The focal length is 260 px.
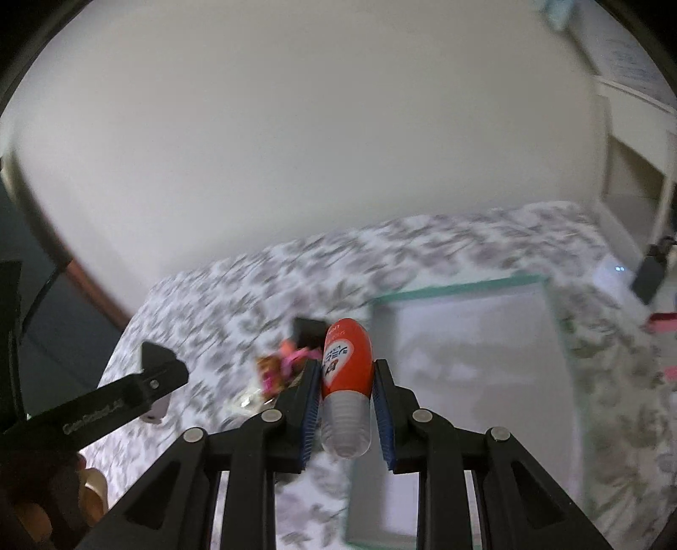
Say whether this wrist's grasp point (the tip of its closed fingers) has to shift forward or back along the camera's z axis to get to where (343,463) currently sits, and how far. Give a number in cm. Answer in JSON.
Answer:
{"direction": "forward", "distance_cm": 11.1}

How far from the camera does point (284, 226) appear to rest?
0.58 metres

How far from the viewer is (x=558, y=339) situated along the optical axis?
0.718 feet

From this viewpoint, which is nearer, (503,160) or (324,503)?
(324,503)

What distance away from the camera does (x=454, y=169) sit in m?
0.41

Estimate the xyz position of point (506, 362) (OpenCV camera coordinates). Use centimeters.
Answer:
(18.3, 7.2, 24.4)

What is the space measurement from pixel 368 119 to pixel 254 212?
13.04 inches

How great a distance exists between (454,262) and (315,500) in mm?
368

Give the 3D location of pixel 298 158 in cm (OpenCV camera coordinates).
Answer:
(-8.7, -27.3, 45.4)

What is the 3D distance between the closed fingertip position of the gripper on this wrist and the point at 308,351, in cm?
19.1

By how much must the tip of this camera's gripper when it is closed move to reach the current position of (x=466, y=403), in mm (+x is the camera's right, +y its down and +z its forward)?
(128, 74, 106)

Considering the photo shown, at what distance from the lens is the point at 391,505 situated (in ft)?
0.63

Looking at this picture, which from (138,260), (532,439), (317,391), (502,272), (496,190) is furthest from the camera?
(138,260)

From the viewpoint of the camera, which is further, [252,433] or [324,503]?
[324,503]

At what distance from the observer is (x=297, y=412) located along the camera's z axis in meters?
0.08

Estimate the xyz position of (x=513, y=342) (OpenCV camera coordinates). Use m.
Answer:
(0.198, 0.052, 0.254)

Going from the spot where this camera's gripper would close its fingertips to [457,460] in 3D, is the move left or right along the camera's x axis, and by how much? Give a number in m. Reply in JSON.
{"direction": "right", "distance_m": 0.030}

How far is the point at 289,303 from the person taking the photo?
434mm

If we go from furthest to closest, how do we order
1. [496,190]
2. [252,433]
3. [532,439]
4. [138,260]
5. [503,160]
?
[138,260] → [496,190] → [503,160] → [532,439] → [252,433]

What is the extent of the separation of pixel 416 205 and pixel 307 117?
26.8 cm

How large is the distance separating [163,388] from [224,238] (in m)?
0.59

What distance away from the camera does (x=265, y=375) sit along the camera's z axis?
30.0 cm

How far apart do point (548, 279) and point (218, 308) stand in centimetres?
60.0

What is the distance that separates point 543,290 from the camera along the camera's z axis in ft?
0.85

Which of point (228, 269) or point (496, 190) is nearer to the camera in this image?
point (496, 190)

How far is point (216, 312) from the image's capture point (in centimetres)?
50.6

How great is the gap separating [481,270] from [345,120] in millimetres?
341
